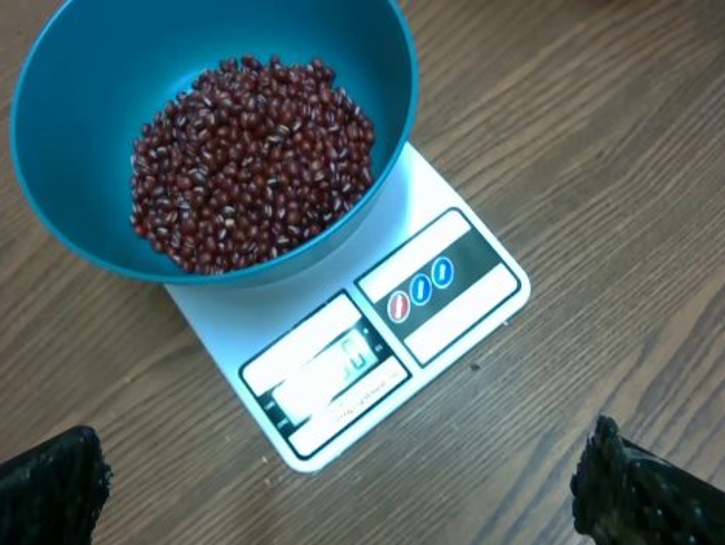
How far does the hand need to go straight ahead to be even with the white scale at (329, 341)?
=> 142 millimeters
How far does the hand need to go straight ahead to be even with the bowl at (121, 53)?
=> 197 millimeters
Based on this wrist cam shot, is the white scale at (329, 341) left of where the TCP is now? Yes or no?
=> yes
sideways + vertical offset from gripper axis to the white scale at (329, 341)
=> 10 millimeters left, 67 millimeters down
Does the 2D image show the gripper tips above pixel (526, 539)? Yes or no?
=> yes
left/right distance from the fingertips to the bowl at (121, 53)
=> 113 millimeters left
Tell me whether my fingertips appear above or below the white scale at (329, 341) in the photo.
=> below
